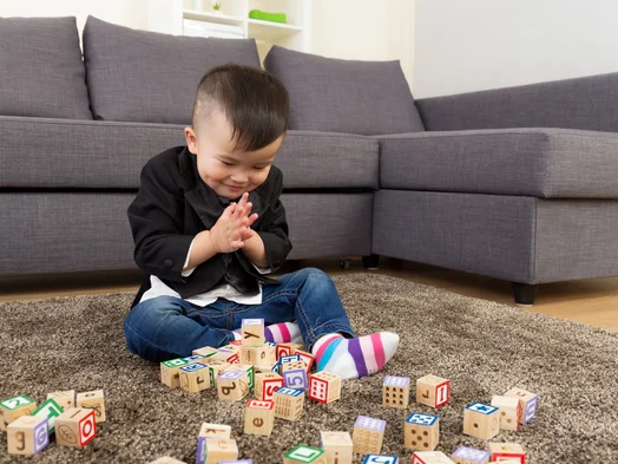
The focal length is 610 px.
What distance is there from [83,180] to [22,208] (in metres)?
0.19

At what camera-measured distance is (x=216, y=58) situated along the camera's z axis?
104 inches

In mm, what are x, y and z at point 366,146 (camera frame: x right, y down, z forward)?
(219, -324, 2332)

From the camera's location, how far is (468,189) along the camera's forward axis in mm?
1954

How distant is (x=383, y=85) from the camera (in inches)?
121

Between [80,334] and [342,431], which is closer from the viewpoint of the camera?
[342,431]

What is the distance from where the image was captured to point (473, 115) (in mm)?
2919

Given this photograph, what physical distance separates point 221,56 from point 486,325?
1.76 metres

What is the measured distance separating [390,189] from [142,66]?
3.68 feet

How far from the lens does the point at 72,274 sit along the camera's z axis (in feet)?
7.57

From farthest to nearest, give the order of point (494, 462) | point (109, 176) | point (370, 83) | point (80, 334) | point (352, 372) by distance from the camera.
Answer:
1. point (370, 83)
2. point (109, 176)
3. point (80, 334)
4. point (352, 372)
5. point (494, 462)

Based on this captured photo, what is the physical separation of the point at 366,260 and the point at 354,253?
14 centimetres

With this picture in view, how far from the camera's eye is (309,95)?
2.79 m

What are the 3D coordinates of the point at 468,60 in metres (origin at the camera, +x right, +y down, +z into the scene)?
(0.96, -1.03, 3.68)

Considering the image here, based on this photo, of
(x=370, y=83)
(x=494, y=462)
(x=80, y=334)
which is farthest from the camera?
(x=370, y=83)

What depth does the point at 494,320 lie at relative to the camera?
153cm

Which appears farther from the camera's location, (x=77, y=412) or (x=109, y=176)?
(x=109, y=176)

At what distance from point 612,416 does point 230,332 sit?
659 mm

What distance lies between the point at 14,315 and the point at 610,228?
1719 mm

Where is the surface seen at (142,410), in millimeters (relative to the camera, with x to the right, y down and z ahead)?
(-242, 258, 888)

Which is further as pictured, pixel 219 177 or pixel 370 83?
pixel 370 83

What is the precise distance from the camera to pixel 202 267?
1187mm

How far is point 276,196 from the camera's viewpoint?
1.33 metres
